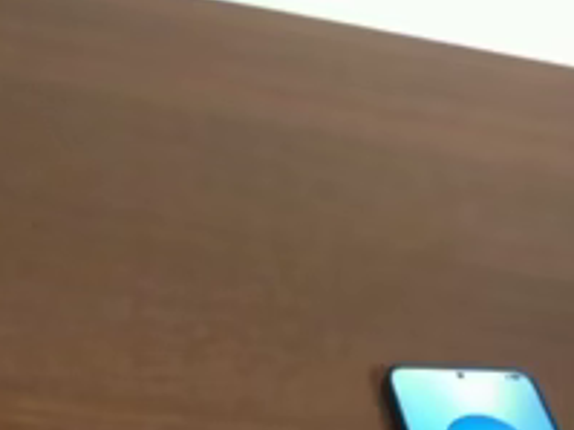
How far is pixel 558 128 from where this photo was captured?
0.680 m

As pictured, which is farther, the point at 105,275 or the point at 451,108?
the point at 451,108

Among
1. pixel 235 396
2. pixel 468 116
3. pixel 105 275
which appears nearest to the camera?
pixel 235 396

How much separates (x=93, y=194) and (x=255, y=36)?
0.220 metres

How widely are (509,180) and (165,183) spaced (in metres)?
0.224

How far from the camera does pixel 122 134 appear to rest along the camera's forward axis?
0.541 metres

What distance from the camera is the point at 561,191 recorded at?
621 millimetres

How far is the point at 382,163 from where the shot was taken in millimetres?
589

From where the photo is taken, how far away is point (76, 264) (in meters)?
0.451

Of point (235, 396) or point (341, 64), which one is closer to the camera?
point (235, 396)

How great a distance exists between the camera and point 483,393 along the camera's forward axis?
0.454 m

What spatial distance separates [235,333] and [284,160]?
0.148 metres

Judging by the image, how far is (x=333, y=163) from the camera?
1.887ft

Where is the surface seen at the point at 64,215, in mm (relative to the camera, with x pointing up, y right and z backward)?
(0, -115, -476)

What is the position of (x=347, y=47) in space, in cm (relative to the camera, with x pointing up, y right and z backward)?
(11.9, 4.0, -68.8)

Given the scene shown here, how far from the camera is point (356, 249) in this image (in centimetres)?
52.0

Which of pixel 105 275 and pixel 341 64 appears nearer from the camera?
pixel 105 275

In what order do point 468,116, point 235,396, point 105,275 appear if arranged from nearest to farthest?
point 235,396
point 105,275
point 468,116

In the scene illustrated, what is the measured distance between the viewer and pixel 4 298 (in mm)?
421

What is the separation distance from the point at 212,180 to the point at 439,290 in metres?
0.136

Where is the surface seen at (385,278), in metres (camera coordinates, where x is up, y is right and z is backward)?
(-0.034, 0.049, -0.510)

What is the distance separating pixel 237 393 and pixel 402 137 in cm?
25.4

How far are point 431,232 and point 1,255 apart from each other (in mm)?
245
